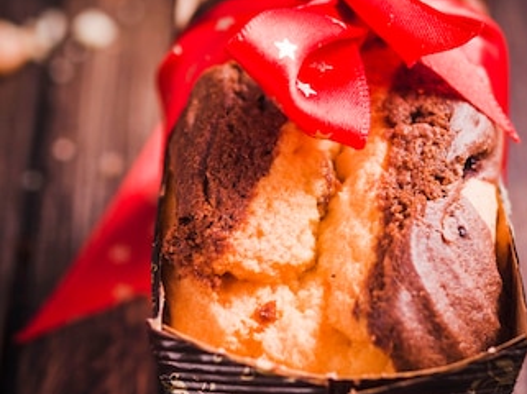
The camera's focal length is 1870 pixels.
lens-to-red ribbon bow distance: 0.343 m
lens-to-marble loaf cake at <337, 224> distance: 0.336 m
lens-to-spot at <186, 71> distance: 0.359 m
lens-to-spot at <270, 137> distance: 0.341 m
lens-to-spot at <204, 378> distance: 0.320 m
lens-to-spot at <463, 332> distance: 0.325 m
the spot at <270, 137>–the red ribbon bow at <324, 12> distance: 0.025 m
